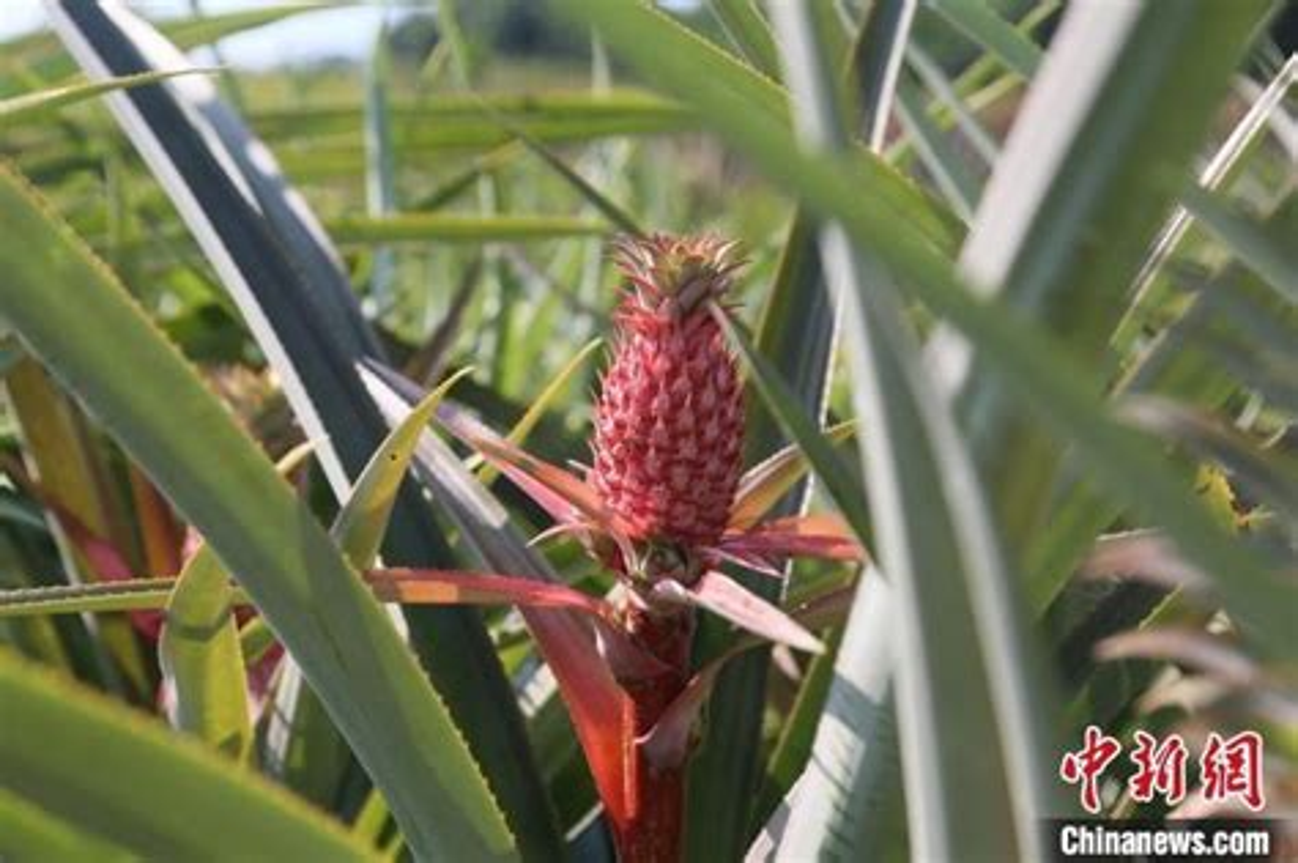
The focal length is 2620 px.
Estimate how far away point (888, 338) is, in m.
0.660
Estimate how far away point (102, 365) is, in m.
0.799
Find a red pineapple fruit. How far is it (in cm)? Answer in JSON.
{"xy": [672, 395], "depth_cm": 97.2}
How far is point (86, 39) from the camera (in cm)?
116.3
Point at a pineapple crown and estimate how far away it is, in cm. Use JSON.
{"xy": [677, 269], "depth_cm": 98.7}
